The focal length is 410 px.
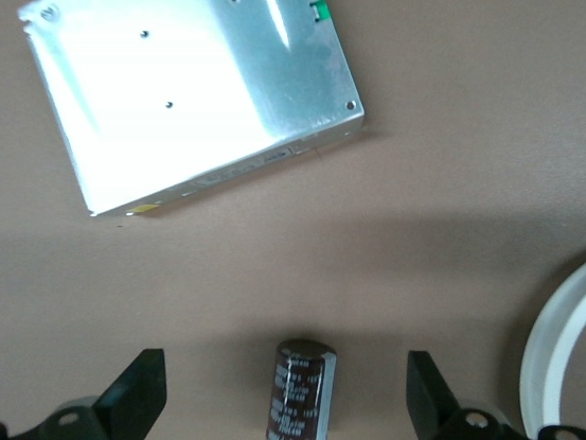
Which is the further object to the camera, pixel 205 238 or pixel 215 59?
pixel 205 238

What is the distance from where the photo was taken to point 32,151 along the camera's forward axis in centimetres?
23.0

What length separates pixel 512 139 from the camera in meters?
0.205

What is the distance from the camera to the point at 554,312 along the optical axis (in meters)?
0.193

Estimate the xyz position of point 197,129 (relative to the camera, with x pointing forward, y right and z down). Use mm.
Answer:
(181, -42, -39)

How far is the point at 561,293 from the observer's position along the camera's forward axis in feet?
0.642

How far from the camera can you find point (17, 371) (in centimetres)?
23.4

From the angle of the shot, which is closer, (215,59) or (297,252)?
(215,59)

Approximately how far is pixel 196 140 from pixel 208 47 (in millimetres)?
41

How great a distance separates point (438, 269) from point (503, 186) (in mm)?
55

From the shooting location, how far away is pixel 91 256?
0.228 meters

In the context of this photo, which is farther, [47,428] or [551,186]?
[551,186]

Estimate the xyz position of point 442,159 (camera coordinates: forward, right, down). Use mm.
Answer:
(209, 77, -31)

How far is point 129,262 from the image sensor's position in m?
0.226

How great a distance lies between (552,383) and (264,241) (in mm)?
153

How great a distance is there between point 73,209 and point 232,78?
0.392ft

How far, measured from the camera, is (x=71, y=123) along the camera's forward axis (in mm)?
185

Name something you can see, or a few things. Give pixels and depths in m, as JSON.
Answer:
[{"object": "dark electrolytic capacitor", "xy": [301, 399], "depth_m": 0.193}]
